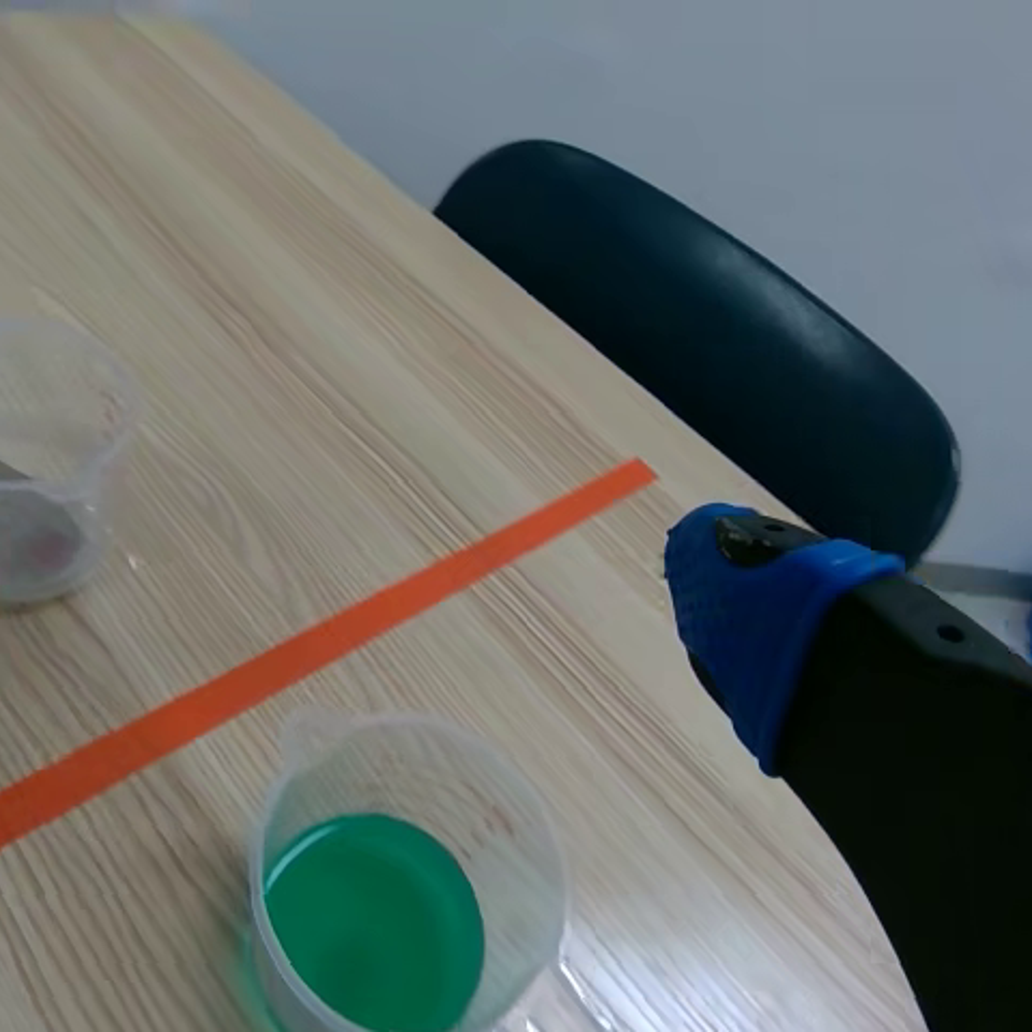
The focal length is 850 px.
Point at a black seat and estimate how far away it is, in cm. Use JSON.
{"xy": [686, 310], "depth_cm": 59.9}
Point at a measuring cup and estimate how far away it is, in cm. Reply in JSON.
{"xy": [420, 772], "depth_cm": 28.0}
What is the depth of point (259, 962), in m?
0.245
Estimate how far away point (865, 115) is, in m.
0.950
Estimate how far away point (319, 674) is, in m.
0.369
